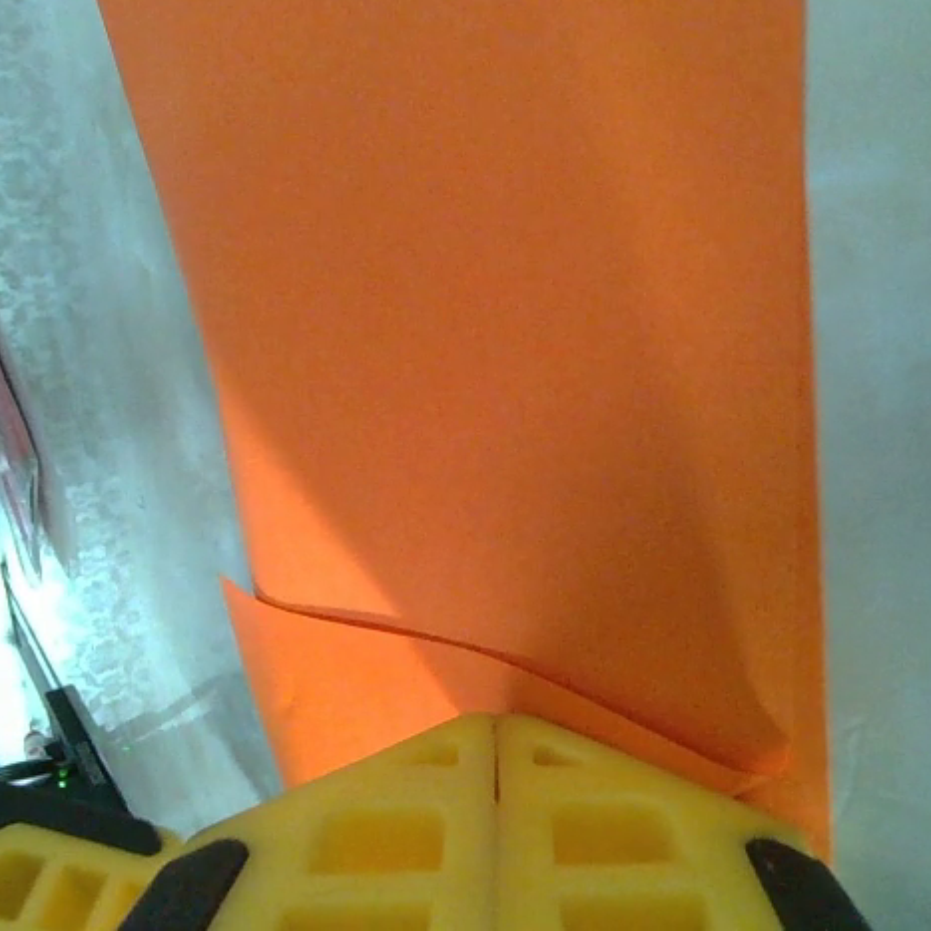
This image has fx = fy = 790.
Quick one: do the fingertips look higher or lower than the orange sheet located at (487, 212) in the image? lower
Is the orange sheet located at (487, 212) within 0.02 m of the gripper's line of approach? no
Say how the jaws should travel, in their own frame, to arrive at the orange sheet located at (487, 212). 0.001 m to the left; 0.060 m up; 0.016 m forward
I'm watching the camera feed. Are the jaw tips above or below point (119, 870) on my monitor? above
